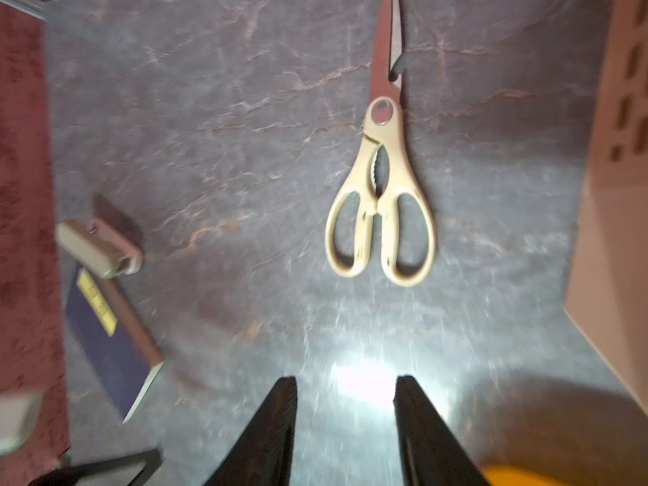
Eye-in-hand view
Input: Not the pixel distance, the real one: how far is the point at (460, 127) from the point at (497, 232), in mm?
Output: ~68 millimeters
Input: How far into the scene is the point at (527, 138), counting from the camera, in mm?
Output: ~157 millimeters
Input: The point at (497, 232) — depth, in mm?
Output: ~170 millimeters
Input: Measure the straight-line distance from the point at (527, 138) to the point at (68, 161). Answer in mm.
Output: ~556 millimeters
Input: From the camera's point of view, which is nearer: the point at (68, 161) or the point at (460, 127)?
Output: the point at (460, 127)
